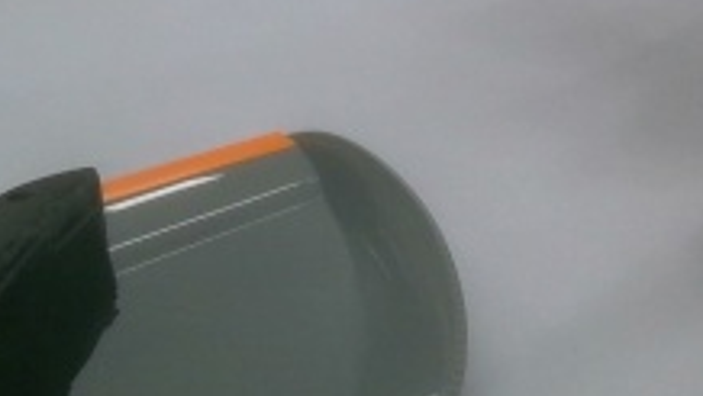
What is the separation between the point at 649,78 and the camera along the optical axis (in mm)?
331

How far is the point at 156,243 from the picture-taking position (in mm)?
216

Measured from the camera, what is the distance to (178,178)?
238mm

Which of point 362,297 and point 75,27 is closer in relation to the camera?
point 362,297

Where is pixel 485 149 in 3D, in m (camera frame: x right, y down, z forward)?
(0.053, -0.019, 0.276)

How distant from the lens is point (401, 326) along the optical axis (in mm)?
197

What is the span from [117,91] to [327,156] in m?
0.10

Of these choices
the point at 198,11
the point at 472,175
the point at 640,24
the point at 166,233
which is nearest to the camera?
the point at 166,233

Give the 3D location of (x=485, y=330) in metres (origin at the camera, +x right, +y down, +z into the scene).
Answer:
(0.039, 0.039, 0.209)

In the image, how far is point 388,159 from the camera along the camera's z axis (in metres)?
0.27

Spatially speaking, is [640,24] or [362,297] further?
[640,24]

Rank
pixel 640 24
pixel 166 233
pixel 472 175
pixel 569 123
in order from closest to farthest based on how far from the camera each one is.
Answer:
1. pixel 166 233
2. pixel 472 175
3. pixel 569 123
4. pixel 640 24

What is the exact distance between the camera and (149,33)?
1.047 feet

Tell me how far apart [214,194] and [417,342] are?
8.7cm

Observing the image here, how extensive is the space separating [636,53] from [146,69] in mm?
240

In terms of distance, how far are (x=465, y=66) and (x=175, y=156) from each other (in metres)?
0.14

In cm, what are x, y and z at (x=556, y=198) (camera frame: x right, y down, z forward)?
(7.6, 0.0, 25.8)

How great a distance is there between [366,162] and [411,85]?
93 millimetres

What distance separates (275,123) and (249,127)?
0.41 inches

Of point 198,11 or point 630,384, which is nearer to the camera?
point 630,384

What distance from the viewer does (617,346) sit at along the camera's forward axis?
0.684 feet

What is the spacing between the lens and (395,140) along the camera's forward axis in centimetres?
27.5

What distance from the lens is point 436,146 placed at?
0.28 metres
